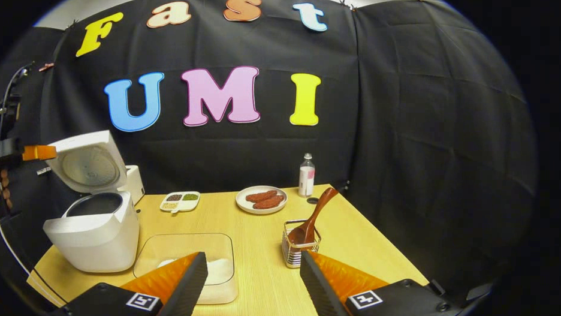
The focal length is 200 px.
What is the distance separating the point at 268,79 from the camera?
86.5cm

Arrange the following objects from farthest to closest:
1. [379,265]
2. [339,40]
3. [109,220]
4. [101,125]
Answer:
1. [339,40]
2. [101,125]
3. [379,265]
4. [109,220]

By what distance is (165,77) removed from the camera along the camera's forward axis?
2.257 feet

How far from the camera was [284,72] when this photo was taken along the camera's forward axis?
88.4 cm

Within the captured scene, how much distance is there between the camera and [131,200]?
1.381ft

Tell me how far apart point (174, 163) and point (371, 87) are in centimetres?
117.8

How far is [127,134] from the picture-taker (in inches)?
27.11

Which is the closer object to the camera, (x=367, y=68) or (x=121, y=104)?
(x=121, y=104)

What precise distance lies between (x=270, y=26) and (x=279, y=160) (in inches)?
32.84

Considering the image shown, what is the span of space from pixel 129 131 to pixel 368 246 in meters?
1.078

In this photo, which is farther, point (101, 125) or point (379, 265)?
point (101, 125)

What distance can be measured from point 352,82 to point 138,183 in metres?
1.295

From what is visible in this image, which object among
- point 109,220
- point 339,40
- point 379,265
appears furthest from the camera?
point 339,40

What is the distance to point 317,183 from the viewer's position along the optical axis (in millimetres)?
1117

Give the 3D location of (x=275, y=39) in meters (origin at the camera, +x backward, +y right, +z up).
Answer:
(-0.822, 0.001, 0.700)

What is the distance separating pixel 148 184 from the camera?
30.92 inches

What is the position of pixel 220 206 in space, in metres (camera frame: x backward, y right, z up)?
(-0.694, -0.227, -0.212)

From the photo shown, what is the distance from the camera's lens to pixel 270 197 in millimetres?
761

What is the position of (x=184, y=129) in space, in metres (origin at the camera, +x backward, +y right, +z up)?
(-0.792, -0.429, 0.153)

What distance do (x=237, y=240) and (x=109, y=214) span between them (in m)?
0.357

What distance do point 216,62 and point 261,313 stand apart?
1.014 metres

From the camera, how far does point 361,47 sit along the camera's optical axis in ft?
3.188

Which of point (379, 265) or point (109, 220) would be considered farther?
point (379, 265)
